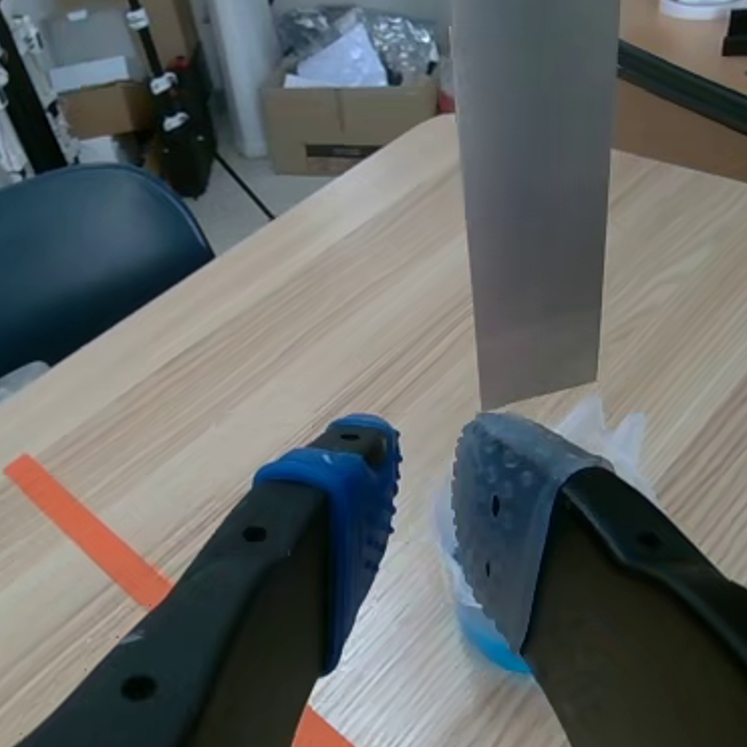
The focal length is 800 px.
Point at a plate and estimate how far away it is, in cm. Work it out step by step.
Location: (530, 182)
Edges: (464, 185), (609, 185)
Apparent size = 609 − 464 = 145 px
Real size ≈ 4.6 cm
Distance = focal length × real size ÷ apparent size = 800 × 4.6 ÷ 145 = 25.4 cm
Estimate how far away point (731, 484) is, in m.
0.431
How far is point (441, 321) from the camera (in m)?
0.559
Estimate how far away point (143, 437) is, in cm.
52.1
